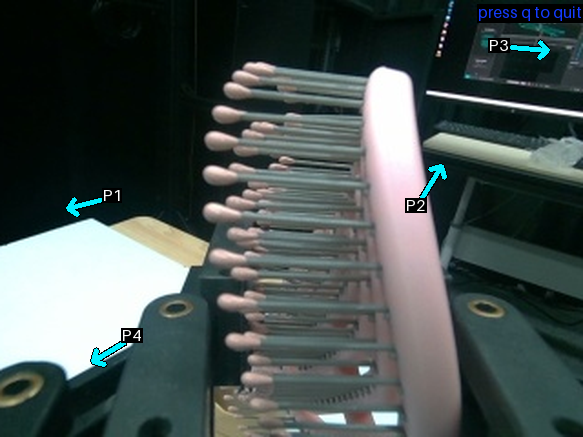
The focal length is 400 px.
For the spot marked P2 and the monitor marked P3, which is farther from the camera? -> monitor marked P3
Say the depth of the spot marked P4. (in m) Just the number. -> 0.348
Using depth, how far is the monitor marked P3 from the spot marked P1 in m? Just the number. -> 1.615
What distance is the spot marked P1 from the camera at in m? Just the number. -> 1.272
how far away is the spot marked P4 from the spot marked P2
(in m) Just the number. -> 0.895
